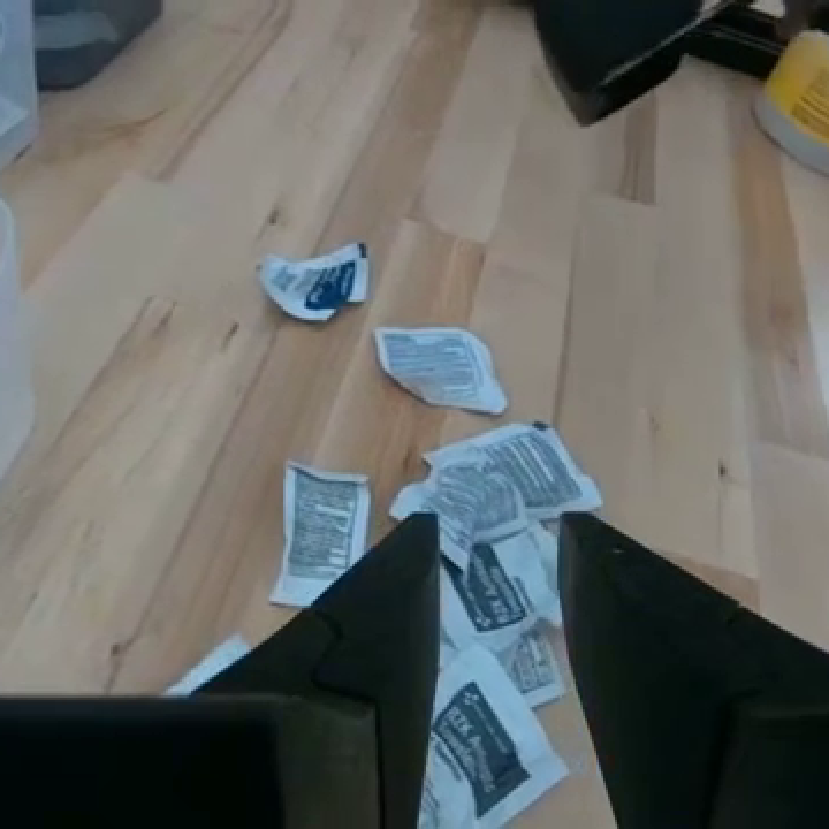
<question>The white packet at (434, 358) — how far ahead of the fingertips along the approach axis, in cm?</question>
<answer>Looks like 20.6 cm.</answer>
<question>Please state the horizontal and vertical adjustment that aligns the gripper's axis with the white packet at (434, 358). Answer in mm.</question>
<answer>Go 12 mm to the left and 26 mm down.</answer>
